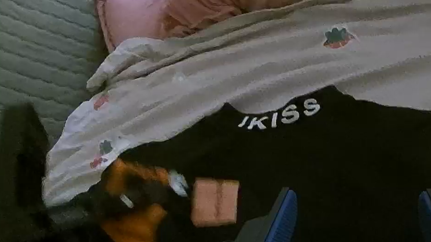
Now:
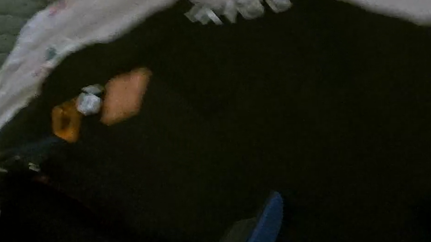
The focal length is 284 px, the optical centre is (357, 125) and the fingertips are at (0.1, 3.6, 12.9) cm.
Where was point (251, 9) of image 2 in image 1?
[288, 115]
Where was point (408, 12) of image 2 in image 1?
[418, 101]
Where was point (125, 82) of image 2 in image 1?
[207, 183]
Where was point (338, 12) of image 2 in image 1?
[359, 108]
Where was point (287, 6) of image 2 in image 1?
[316, 109]
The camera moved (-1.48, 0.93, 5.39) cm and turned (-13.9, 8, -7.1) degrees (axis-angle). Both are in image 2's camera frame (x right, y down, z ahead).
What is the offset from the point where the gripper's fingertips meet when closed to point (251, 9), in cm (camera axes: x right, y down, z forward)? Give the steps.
Match in image 1: (288, 115)
Lens distortion: too large to triangulate
Estimated depth ≈ 20.5 cm
Right of the camera ≈ -8.5 cm
Down from the camera ≈ -9.3 cm
From the fingertips = (right, down, depth) − fingertips = (-8.5, -9.3, 20.5) − (0.1, 3.6, 12.9) = (-8.6, -12.9, 7.6) cm
If I closed now, would that point be between the fingertips? no
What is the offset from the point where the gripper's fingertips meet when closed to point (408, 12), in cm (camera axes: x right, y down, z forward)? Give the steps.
Match in image 1: (418, 101)
Lens distortion: too large to triangulate
Estimated depth ≈ 21.3 cm
Right of the camera ≈ 4.1 cm
Down from the camera ≈ -9.1 cm
From the fingertips = (right, down, depth) − fingertips = (4.1, -9.1, 21.3) − (0.1, 3.6, 12.9) = (4.0, -12.7, 8.4) cm
If I closed now, would that point be between the fingertips? no
